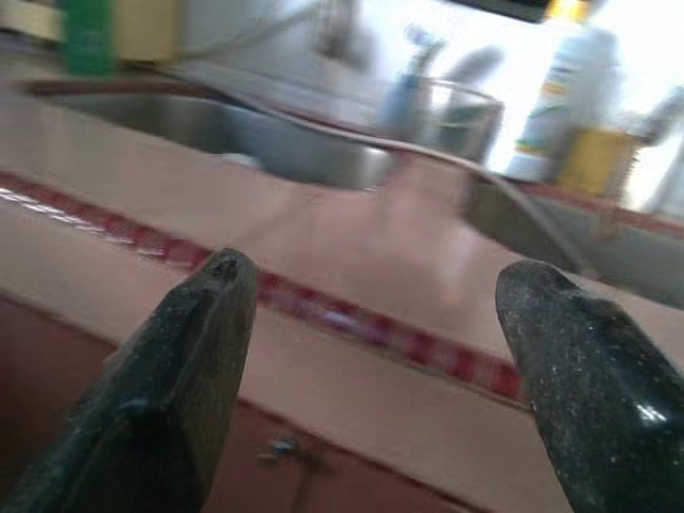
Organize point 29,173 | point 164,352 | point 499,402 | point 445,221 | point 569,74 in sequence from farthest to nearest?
1. point 569,74
2. point 445,221
3. point 29,173
4. point 499,402
5. point 164,352

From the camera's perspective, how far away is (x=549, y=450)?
0.079 metres

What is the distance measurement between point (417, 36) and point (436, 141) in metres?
0.145

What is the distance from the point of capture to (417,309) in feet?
0.746

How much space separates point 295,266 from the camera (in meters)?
0.240

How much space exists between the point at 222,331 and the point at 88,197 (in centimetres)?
23.8

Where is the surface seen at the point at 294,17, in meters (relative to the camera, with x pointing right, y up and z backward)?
(-0.082, 0.393, -0.702)

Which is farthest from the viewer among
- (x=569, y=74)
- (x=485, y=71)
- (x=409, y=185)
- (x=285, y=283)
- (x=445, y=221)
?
(x=485, y=71)

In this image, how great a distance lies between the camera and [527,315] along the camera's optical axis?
8.8cm

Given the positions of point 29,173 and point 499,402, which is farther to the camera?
point 29,173

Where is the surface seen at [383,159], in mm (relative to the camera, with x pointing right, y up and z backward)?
(59, 141, -634)

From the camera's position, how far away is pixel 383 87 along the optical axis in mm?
644

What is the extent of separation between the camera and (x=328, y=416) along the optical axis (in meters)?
0.211

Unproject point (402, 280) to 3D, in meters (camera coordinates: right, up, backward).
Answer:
(0.034, -0.015, -0.252)

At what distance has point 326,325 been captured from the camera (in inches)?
7.96

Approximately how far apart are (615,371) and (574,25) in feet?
2.021

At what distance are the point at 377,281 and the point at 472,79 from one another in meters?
0.535

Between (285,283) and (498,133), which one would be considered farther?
(498,133)

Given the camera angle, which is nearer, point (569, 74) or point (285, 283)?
point (285, 283)

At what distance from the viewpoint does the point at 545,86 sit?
54.8 centimetres

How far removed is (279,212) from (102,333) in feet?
0.440

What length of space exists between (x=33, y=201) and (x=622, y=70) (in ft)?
2.329

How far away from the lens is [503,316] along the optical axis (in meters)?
0.102
